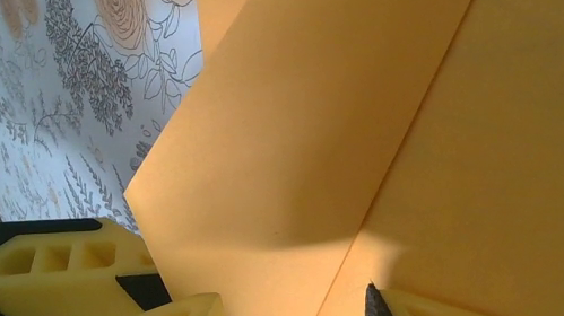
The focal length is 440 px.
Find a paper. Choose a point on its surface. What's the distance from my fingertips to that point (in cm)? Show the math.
Where the fingertips would meet: pixel (298, 310), depth ≈ 9.3 cm
Paper: pixel (250, 194), depth ≈ 9.7 cm
Forward = object depth − fingertip depth = 9.7 − 9.3 = 0.4 cm
Right of the fingertips ≈ -1.0 cm
Down from the fingertips ≈ -2.4 cm
Distance = √(forward² + right² + down²) = √(0.4² + (-1.0)² + (-2.4)²) = 2.6 cm
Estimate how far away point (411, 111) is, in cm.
7.9
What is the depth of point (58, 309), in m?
0.131
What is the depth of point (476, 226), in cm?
7.6
